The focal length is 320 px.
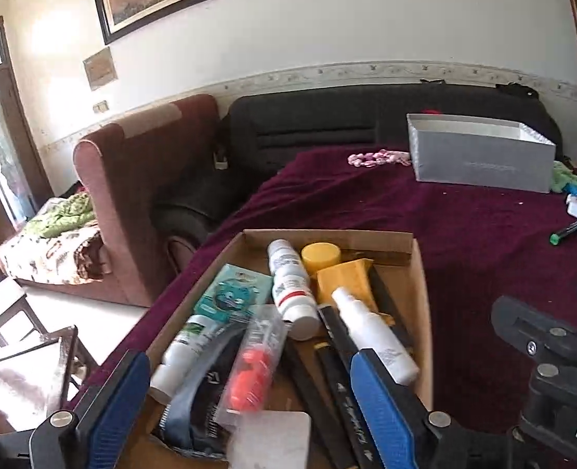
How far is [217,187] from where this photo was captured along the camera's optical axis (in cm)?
142.2

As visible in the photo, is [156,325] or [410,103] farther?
[410,103]

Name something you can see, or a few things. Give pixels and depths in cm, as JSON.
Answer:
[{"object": "cardboard tray", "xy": [423, 336], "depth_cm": 21.9}, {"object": "red-labelled bottle", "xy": [290, 289], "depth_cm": 26.8}, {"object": "armchair", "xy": [142, 169], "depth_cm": 127.2}, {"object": "white card", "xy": [272, 445], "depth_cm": 15.6}, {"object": "white spray bottle", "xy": [371, 330], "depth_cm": 21.9}]

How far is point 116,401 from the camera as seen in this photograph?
0.073 metres

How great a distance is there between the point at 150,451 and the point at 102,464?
6.24 inches

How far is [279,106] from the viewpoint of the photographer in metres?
1.572

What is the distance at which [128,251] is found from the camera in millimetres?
1268

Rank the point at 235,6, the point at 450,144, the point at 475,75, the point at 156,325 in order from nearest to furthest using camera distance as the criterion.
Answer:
the point at 156,325, the point at 450,144, the point at 475,75, the point at 235,6

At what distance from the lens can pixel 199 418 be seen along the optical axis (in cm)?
16.6

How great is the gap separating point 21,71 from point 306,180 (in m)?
3.250

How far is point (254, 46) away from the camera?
5.274ft

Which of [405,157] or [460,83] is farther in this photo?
[460,83]

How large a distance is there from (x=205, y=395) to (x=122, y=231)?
1.227 meters

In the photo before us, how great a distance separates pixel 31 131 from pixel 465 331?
3.551 metres

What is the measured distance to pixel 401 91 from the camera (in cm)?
140.2

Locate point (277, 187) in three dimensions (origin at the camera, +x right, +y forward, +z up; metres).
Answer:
(-0.019, 0.561, 0.082)

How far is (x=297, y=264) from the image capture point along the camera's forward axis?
30.5 cm

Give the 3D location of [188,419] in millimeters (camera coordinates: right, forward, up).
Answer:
(-59, 164, -112)
